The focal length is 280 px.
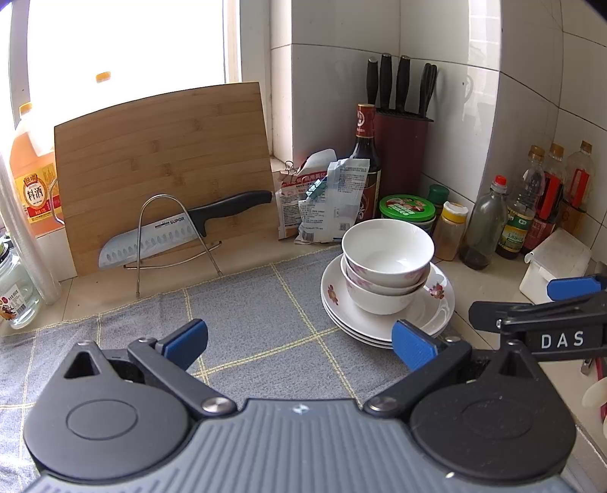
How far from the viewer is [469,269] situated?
45.1 cm

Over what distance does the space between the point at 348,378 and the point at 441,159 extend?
1.439ft

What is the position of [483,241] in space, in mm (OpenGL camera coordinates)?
(318, 23, -421)

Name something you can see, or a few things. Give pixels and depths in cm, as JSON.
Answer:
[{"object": "knife", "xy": [182, 227], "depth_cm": 39.4}, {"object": "grey checked cloth", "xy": [247, 314], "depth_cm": 37.7}, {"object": "bamboo cutting board", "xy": [163, 167], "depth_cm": 37.5}]

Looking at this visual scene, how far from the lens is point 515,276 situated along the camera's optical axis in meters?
0.432

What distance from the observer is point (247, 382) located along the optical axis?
0.960ft

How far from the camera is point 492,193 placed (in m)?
0.385

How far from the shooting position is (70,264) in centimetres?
41.5

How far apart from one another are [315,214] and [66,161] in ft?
1.407

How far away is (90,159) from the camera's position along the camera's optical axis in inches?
12.78

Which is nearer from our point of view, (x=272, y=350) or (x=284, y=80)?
(x=272, y=350)

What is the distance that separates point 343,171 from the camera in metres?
0.452

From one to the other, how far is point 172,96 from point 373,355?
18.24 inches

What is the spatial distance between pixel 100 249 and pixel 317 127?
0.437m

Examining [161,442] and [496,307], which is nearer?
[161,442]

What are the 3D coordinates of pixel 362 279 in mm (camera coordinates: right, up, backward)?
(68, -27, -303)

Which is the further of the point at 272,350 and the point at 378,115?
the point at 378,115

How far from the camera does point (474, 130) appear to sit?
392 mm
